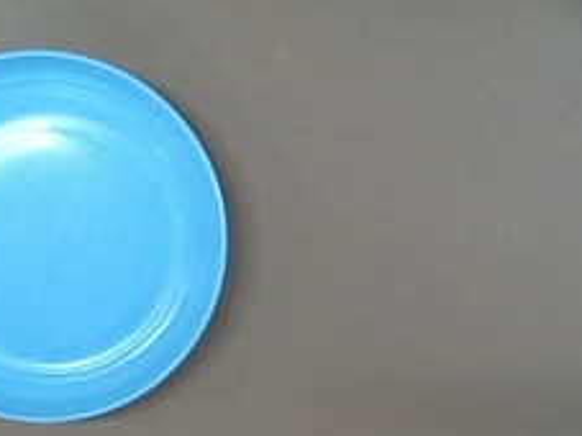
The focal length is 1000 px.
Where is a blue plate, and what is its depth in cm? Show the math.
Location: (42, 216)
Endpoints: (41, 52), (41, 419)
Apparent span = 419 - 52 = 367 px
Actual span ≈ 19.7 cm
Distance = focal length × actual span / apparent span = 1000 × 19.7 / 367 = 53.7 cm
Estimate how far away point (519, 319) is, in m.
0.558
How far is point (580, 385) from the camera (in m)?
0.564
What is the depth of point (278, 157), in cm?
54.5
